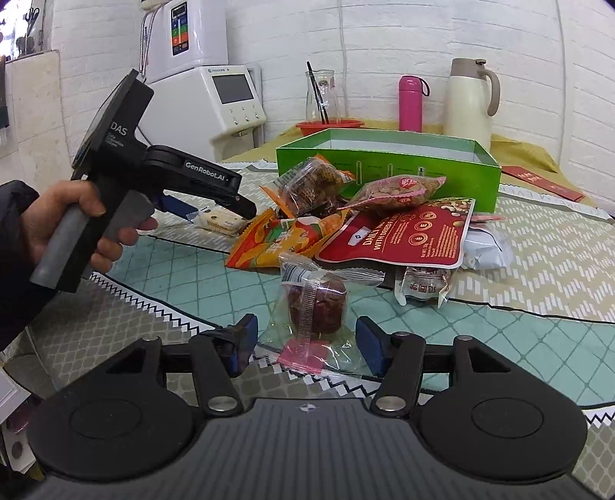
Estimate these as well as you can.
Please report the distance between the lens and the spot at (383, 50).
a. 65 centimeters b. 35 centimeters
a

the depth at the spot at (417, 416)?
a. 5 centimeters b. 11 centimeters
a

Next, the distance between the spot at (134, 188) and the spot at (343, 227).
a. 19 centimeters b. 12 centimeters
a

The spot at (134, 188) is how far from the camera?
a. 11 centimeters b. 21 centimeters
b

